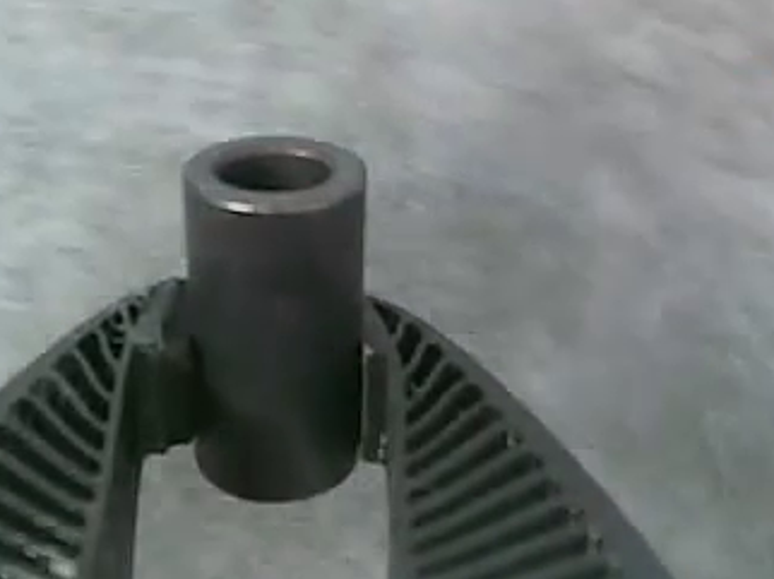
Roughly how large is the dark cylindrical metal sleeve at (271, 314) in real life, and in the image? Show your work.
True span ≈ 4.3 cm
Edges: (271, 138), (271, 500)
Apparent span = 500 - 138 = 362 px
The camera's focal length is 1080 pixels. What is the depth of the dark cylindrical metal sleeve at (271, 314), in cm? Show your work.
Distance from the camera = focal length × true span / apparent span = 1080 × 4.3 / 362 = 12.8 cm
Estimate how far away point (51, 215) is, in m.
0.265
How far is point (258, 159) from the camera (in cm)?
13.3
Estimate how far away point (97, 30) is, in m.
0.291
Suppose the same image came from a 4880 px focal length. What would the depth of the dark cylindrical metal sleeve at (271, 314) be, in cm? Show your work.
Distance from the camera = focal length × true span / apparent span = 4880 × 4.3 / 362 = 58.0 cm
